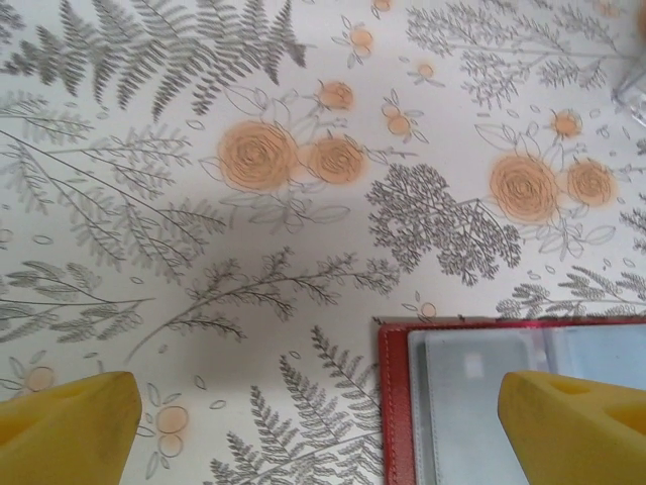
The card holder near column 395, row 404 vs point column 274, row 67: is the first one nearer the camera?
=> Yes.
